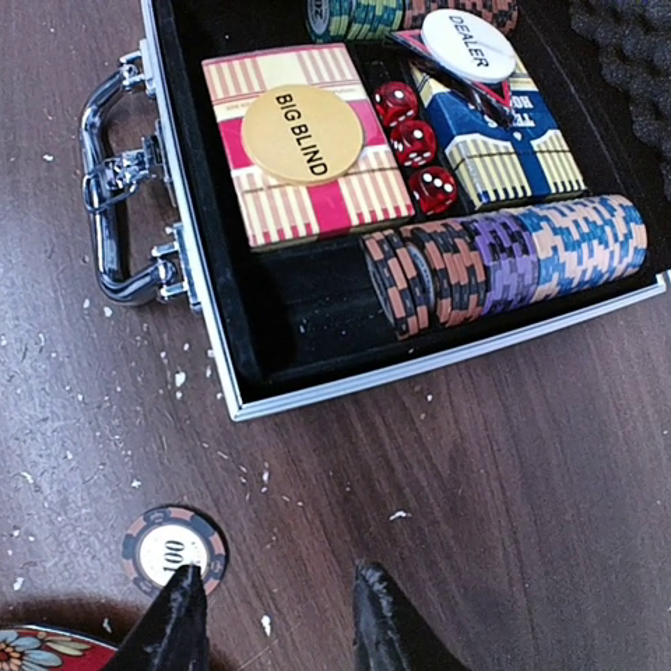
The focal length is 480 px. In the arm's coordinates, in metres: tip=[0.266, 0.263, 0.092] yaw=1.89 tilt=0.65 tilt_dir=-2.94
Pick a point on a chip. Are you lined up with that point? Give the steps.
Chip: pixel (172, 537)
Where the gripper would land if lowered straight down: (262, 524)
Offset right in the picture ≈ -0.034 m
Offset up in the picture ≈ -0.005 m
Picture right, in the arm's axes = (cos(yaw), sin(yaw)) = (cos(1.89), sin(1.89)) = (-0.314, 0.949)
Picture up, in the arm's axes = (-sin(yaw), cos(yaw)) = (-0.949, -0.314)
Move = offset right × picture right + offset up × picture up = -0.034 × (-0.314, 0.949) + (-0.005) × (-0.949, -0.314) = (0.015, -0.031) m
Goal = tip + move = (0.266, 0.263) + (0.015, -0.031) = (0.281, 0.232) m
Length of the move = √(0.015² + (-0.031)²) = 0.034 m
Lined up (within 0.02 m)? 0.034 ≥ 0.02, so no
